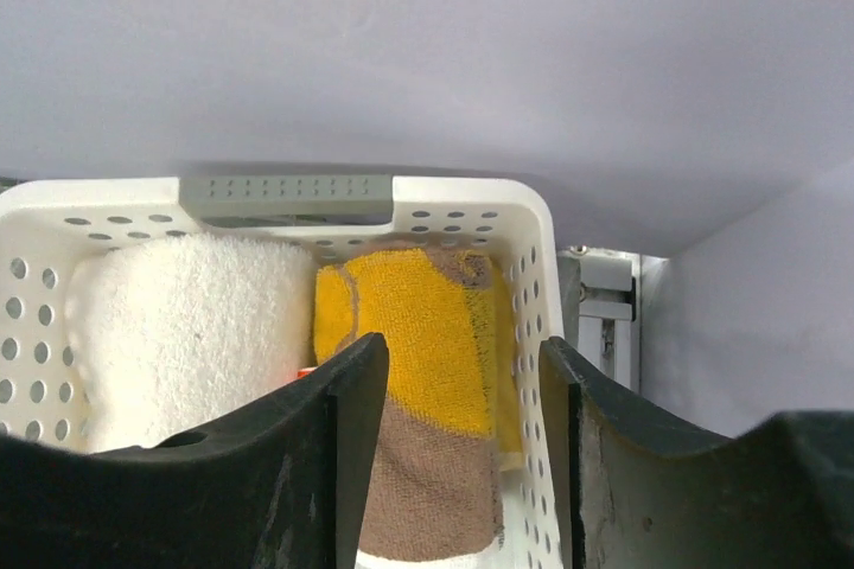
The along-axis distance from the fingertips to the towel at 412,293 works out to 50 millimeters.
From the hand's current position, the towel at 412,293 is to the left.
